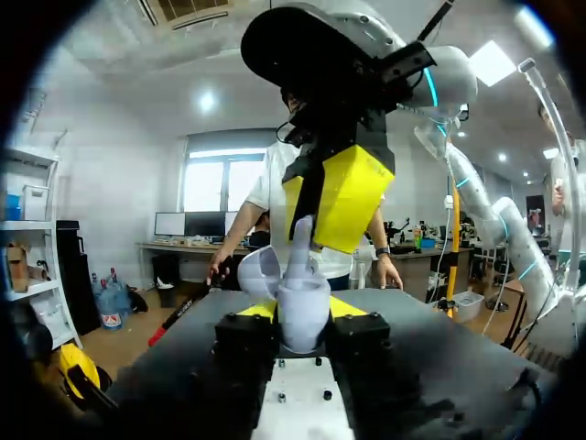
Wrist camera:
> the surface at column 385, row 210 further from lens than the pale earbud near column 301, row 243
yes
